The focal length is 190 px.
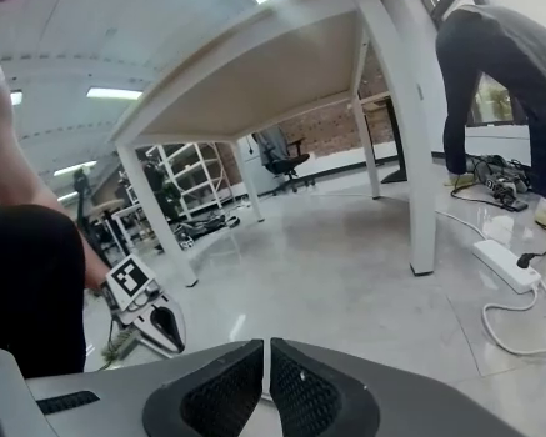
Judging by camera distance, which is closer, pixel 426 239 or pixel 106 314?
pixel 426 239

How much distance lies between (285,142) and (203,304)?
2.351 meters

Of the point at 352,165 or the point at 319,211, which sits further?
the point at 352,165

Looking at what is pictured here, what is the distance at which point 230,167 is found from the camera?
11.455 ft

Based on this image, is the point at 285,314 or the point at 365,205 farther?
the point at 365,205

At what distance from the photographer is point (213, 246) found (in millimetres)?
1200

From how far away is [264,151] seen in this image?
239.2cm

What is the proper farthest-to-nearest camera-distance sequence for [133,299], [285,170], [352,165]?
[352,165]
[285,170]
[133,299]

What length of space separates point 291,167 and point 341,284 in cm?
200.3

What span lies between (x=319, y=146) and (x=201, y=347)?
3093mm

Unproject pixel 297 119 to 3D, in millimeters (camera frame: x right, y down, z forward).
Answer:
(396, -1567, 2901)

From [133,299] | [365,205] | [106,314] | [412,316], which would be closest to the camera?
[133,299]

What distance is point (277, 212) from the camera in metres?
1.529

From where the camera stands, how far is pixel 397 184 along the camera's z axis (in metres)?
1.319

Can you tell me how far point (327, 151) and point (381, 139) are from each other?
83.3 cm

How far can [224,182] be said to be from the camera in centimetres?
358.6

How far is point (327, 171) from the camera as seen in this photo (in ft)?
9.945

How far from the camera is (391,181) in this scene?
1.420 meters

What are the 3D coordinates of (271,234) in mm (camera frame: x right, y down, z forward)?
(-6, 88, 1075)

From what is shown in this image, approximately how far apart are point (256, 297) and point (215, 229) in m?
1.149

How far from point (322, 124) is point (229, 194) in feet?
6.693

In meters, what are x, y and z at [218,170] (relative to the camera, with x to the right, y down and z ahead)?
(-1.016, -0.920, 3.495)

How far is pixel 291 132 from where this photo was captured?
9.843 ft
